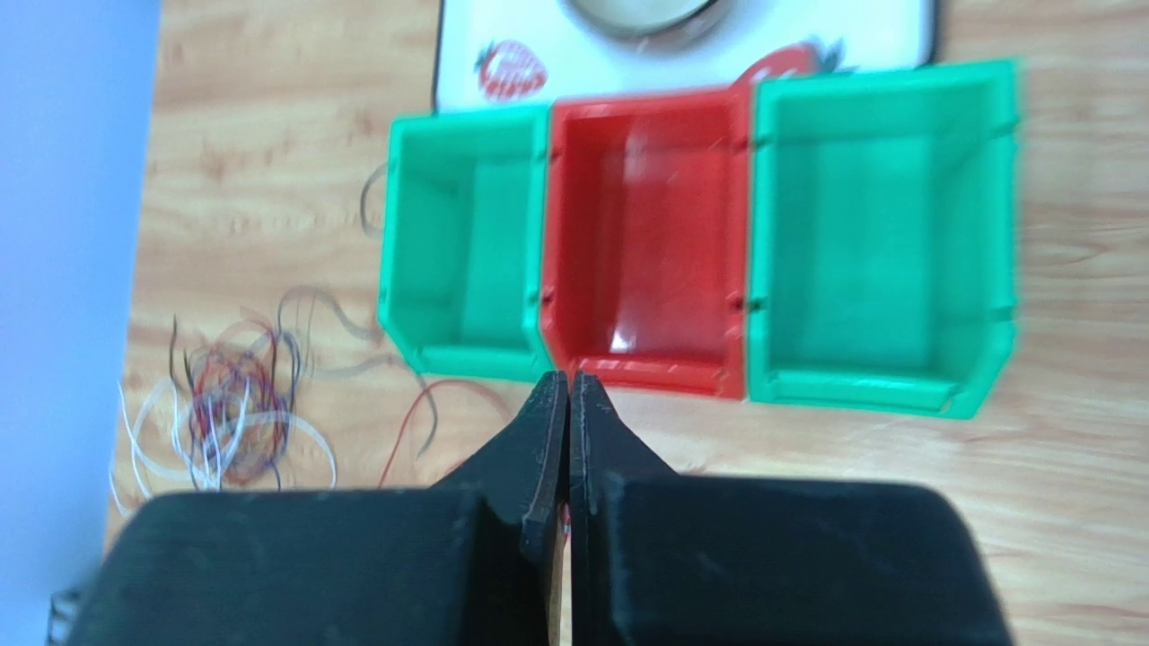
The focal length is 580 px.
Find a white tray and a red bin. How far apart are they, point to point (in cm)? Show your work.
White tray: pixel (536, 46), depth ≈ 45.0 cm
Red bin: pixel (648, 173), depth ≈ 41.4 cm
Offset in the image plane ≈ 13.7 cm
Depth offset = 45.0 − 41.4 = 3.6 cm
Straight-line distance = √(offset in the image plane² + depth offset²) = √(13.7² + 3.6²) = 14.2 cm
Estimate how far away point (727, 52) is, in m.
0.398
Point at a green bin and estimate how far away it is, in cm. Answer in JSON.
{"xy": [880, 301], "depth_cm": 35.7}
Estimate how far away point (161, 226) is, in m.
0.595
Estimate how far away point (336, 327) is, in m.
0.508
